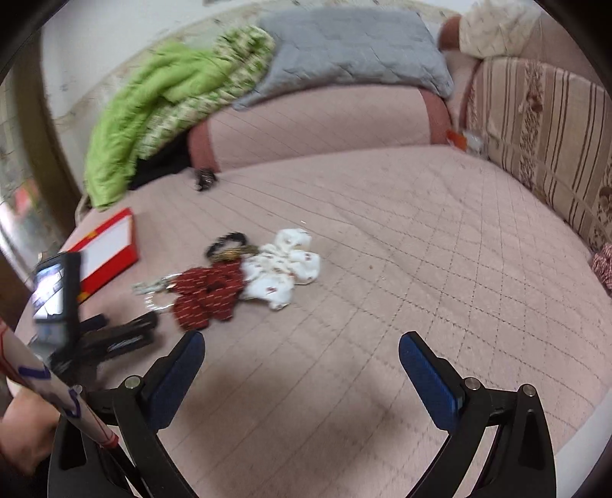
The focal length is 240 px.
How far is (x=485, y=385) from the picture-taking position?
0.131 metres

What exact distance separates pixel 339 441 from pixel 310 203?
326 mm

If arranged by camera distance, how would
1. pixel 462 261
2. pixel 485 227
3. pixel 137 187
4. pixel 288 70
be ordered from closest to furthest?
pixel 462 261 < pixel 485 227 < pixel 288 70 < pixel 137 187

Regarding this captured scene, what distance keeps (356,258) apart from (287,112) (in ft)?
1.595

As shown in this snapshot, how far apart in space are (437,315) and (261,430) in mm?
183

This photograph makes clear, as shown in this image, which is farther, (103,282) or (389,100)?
(389,100)

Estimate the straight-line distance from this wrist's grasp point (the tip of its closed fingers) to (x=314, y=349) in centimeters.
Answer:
7.3

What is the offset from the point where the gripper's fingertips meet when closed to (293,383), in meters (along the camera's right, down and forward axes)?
(-0.008, 0.058, 0.042)

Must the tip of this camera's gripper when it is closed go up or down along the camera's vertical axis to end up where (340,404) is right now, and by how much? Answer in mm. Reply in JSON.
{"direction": "down", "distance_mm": 68}

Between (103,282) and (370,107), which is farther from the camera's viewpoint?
(370,107)

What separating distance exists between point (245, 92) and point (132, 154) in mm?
445

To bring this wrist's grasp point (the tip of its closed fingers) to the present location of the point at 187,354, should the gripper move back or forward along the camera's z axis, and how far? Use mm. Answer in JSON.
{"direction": "back", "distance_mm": 43}

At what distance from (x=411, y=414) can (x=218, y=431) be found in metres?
0.148

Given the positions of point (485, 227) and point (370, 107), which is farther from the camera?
point (370, 107)

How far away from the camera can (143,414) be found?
5.2 cm

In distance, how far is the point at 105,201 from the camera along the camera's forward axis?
55.0cm

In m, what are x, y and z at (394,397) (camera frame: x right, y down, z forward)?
(0.070, 0.101, 0.148)

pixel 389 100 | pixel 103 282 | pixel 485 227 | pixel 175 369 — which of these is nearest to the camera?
pixel 175 369

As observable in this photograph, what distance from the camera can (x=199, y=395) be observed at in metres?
0.167

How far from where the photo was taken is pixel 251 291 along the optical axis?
0.217 m

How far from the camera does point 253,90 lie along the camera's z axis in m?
0.508

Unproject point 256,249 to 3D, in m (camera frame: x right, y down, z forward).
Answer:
(-0.052, -0.017, 0.262)

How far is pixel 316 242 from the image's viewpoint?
30.0cm

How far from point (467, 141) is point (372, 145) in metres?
0.282

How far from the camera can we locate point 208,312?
0.710 ft

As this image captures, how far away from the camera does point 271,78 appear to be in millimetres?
472

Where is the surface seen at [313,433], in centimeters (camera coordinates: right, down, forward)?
(0.8, 12.1, 13.8)
